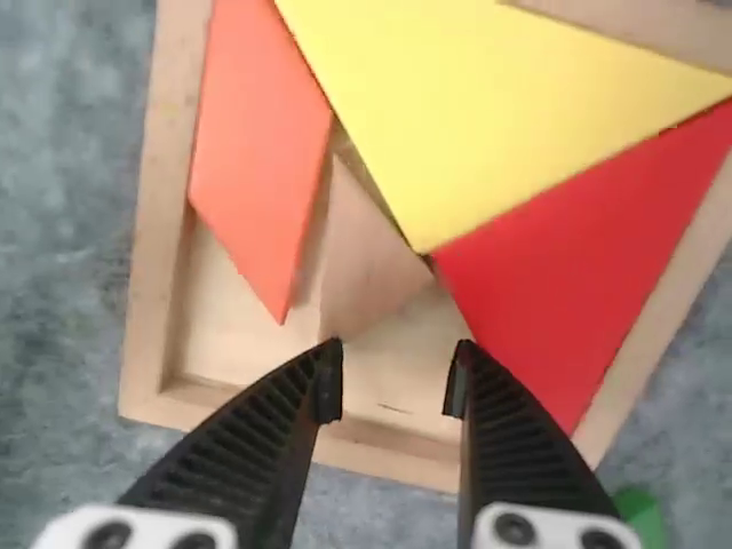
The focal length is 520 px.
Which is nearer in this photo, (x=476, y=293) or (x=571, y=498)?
(x=571, y=498)

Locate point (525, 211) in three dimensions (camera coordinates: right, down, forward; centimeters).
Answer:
(3.4, -1.2, 10.7)

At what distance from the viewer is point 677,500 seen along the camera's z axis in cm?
14.5

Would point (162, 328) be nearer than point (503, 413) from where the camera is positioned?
No

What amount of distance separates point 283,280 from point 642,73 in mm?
83

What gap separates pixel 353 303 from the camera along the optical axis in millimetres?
119

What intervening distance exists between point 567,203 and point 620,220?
12 millimetres

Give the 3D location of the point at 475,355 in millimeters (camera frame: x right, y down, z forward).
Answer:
(24, 18, 109)

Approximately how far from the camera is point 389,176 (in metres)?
0.106

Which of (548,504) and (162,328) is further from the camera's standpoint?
(162,328)

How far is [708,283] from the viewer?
12.0 cm

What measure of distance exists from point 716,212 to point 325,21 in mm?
87

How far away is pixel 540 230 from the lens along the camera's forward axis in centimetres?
10.8

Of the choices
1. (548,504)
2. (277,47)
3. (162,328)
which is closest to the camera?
(548,504)

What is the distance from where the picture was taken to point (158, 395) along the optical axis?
13.1cm

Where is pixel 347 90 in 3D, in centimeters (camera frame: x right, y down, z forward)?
(-0.2, -3.4, 10.1)

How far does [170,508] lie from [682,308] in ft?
0.357

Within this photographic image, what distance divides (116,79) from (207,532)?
0.305 ft

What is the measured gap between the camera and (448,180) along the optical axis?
10.5 centimetres

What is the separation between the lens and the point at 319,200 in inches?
4.57

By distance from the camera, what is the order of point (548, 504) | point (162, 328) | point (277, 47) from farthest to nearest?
point (162, 328) → point (277, 47) → point (548, 504)

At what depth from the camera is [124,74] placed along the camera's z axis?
0.113 metres

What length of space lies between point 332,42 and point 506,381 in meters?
0.073
